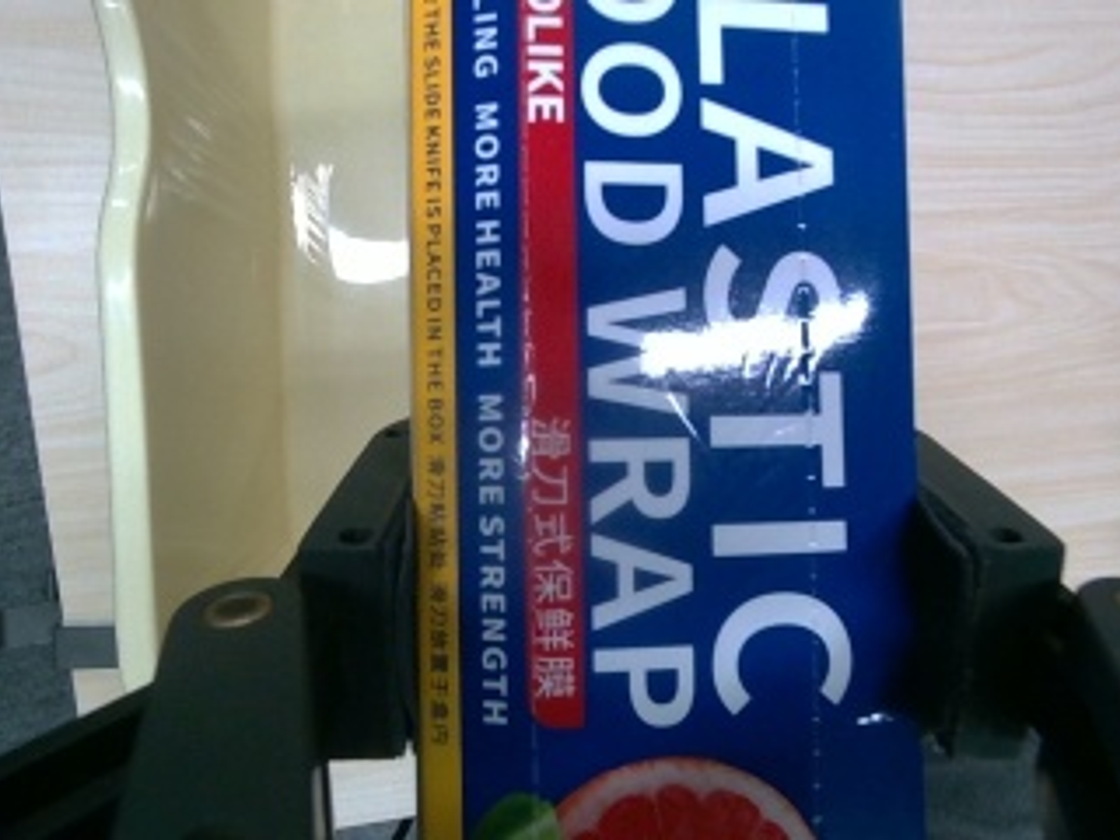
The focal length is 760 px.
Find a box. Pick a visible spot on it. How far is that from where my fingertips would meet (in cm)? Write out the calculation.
Where the fingertips would meet: pixel (632, 470), depth ≈ 11.4 cm
Box: pixel (663, 320), depth ≈ 8.1 cm
Ahead = object depth - fingertip depth = 8.1 - 11.4 = -3.3 cm
Right of the fingertips ≈ 0.1 cm
Down from the fingertips ≈ -1.8 cm
Straight-line distance = sqrt(ahead^2 + right^2 + down^2) = sqrt((-3.3)^2 + 0.1^2 + (-1.8)^2) = 3.8 cm
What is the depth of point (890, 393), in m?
0.083
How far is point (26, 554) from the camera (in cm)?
105.1
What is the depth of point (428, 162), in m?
0.080
